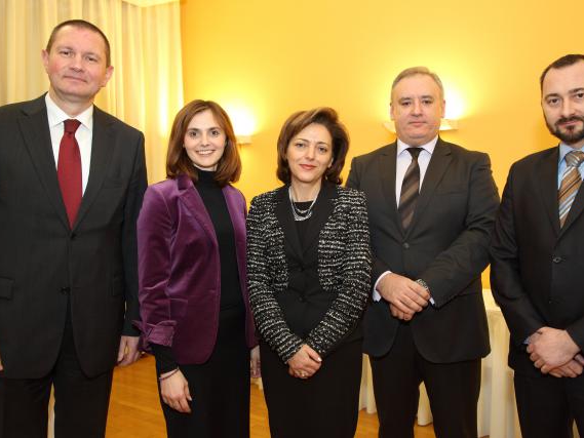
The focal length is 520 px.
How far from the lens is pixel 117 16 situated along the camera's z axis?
17.5 ft

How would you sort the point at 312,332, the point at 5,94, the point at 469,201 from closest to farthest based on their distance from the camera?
1. the point at 312,332
2. the point at 469,201
3. the point at 5,94

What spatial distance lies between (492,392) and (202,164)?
229cm

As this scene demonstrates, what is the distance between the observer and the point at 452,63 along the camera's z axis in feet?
14.1

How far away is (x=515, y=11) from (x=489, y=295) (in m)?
2.19

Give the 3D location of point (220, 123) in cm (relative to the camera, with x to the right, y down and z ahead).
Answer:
(-28, -38, 204)

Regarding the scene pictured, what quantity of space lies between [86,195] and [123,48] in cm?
405

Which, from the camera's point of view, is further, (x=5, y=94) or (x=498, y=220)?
(x=5, y=94)

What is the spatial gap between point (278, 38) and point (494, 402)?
3986 millimetres

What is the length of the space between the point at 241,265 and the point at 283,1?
4074 mm

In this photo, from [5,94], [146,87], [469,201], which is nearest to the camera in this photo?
[469,201]

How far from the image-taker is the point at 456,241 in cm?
211

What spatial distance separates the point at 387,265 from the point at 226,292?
2.23 ft

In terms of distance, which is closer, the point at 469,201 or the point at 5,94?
the point at 469,201

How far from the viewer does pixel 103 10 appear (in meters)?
5.17

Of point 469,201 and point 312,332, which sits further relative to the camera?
point 469,201

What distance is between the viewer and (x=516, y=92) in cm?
404

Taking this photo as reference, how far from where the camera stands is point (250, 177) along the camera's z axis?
5737 mm

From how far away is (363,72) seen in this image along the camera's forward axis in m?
4.82

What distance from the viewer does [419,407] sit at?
3.50m

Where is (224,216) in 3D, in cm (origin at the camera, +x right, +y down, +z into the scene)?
(-27, -1, 204)

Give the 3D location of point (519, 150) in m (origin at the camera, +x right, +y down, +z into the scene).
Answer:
(1.78, -0.54, 4.06)

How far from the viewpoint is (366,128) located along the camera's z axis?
485 cm
